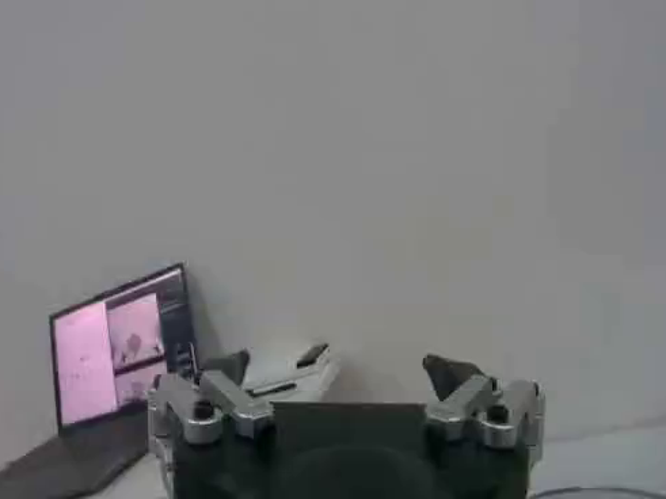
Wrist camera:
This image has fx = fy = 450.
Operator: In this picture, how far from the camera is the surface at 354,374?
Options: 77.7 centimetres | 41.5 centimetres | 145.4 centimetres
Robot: 77.7 centimetres
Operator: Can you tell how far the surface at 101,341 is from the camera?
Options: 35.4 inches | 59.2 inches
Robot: 35.4 inches
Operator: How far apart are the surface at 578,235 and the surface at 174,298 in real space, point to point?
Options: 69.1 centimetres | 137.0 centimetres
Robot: 69.1 centimetres
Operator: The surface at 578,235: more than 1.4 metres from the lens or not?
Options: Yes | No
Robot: No
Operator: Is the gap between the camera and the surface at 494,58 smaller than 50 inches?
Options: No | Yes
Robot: Yes
